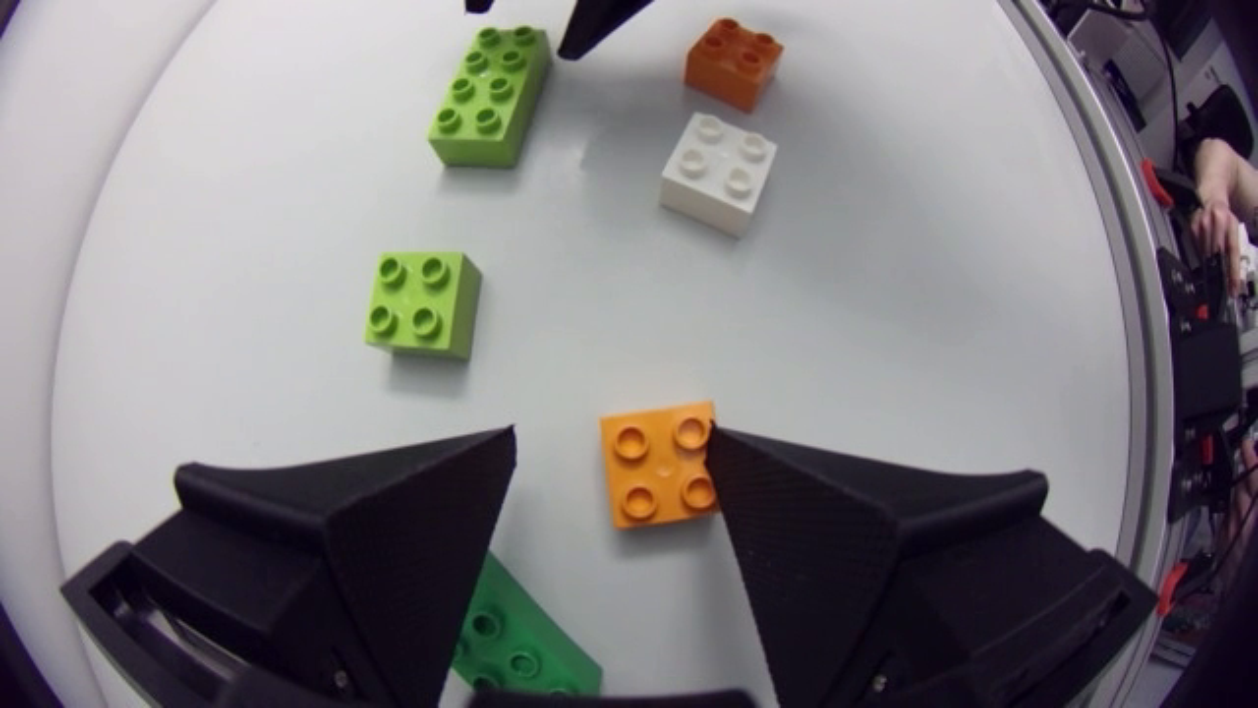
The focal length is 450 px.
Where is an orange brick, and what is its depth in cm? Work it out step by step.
Location: (663, 467)
Endpoints: (605, 472), (704, 459)
Size in the image = sqrt((704 - 605)**2 + (472 - 459)**2) = 100 px
True size ~ 2.7 cm
Depth = focal length * true size / size in the image = 450 * 2.7 / 100 = 12.2 cm
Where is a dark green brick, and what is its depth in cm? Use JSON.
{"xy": [515, 634], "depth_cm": 10.3}
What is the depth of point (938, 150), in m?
0.157
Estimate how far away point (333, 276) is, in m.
0.156
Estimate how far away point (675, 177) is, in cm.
13.6
